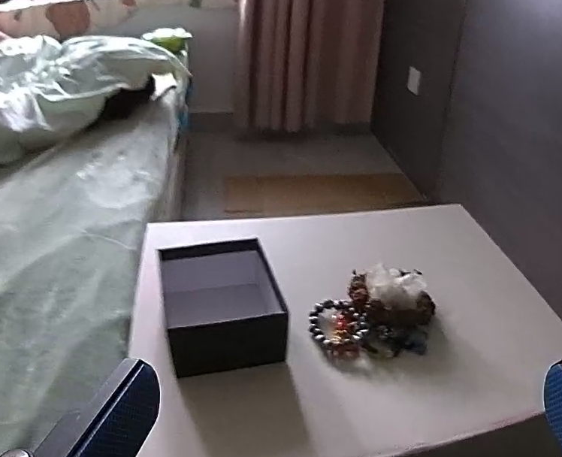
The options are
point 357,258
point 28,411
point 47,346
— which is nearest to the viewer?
point 28,411

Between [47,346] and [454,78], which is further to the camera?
[454,78]

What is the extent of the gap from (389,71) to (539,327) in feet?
5.179

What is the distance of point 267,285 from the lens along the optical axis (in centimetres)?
41.5

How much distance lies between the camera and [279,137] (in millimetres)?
2009

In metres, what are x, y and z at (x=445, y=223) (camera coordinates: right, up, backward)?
(0.220, 0.006, -0.594)

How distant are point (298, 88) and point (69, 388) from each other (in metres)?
1.650

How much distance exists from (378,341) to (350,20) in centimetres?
162.3

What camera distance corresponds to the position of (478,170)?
1.182 meters

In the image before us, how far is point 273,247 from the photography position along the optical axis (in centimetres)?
55.1

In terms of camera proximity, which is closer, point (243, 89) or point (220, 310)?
point (220, 310)

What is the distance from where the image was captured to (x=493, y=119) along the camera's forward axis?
1.090 m

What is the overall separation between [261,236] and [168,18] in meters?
1.534

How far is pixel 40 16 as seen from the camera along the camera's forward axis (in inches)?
64.81

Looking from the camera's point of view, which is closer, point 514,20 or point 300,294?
point 300,294

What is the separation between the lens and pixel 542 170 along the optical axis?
0.904 metres

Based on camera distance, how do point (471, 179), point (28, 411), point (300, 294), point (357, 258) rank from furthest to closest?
point (471, 179) > point (357, 258) > point (300, 294) > point (28, 411)

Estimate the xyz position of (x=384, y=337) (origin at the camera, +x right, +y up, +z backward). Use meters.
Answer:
(0.095, -0.102, -0.416)

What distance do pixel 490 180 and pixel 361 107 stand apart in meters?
0.950

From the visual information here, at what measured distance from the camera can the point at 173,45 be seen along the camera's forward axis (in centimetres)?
143.4

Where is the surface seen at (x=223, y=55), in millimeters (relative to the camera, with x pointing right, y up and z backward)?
(-258, 726, -1855)

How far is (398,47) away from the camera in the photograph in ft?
5.516

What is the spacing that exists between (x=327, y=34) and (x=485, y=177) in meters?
0.973
